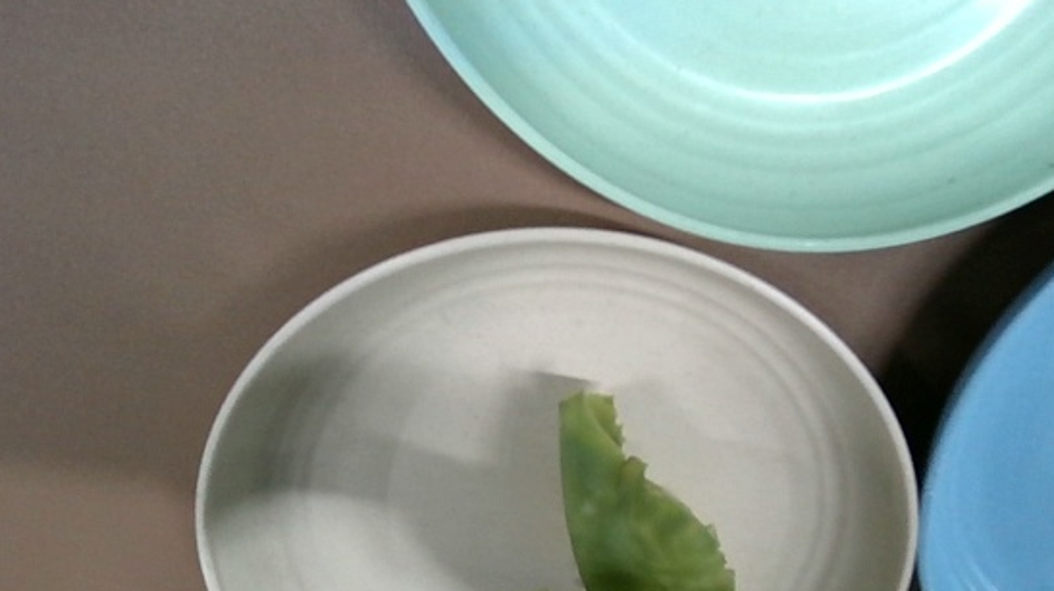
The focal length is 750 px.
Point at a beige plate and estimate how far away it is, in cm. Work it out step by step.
Location: (257, 424)
Endpoints: (199, 472), (914, 487)
Apparent span = √((914 − 199)² + (487 − 472)²) = 715 px
Real span ≈ 18.3 cm
Distance from the camera = focal length × real span ÷ apparent span = 750 × 18.3 ÷ 715 = 19.2 cm
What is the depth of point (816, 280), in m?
0.196
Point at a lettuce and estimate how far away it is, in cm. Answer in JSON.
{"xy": [648, 568], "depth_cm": 16.9}
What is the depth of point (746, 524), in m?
0.223
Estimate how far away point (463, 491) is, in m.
0.217
